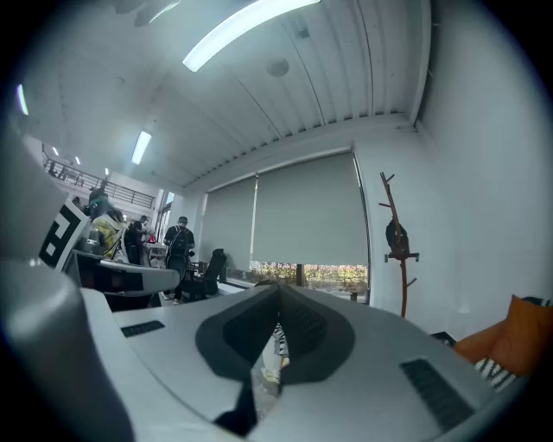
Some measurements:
Q1. What's the z-distance of the point at (323, 198) from the camera (cm)? No need to be exact. Write numbers in words.
A1. one hundred seventy-five centimetres

Q2. Could you check which is nearer to the camera, the point at (225, 257) or the point at (277, 251)?
A2. the point at (277, 251)

Q3. Need depth of the point at (291, 271) from the camera. Give it in cm. No need to be exact. Write numbers in words.
A3. one hundred eighty-five centimetres

Q4. what is distance between the point at (294, 268) and the point at (323, 198)
Give it in cm. No need to be exact. Write numbers in words.
A4. one hundred nine centimetres

Q5. Camera-to-point at (383, 236) range (cm)? No need to be exact. Write numbers in words.
A5. one hundred fourteen centimetres

